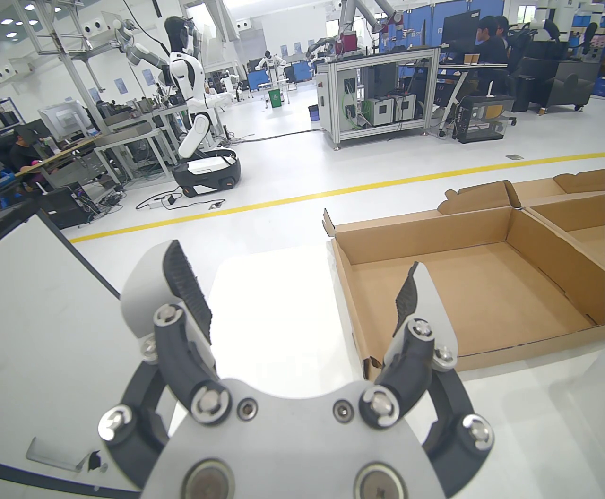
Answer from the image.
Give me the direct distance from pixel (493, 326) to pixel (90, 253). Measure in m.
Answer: 2.733 metres
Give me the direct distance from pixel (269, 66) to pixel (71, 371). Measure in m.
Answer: 6.981 metres
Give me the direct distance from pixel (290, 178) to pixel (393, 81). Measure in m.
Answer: 1.991 metres
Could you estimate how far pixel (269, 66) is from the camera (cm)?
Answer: 541.9 centimetres
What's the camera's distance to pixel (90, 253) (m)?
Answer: 1.982 metres
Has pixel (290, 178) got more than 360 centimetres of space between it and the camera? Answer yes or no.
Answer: no
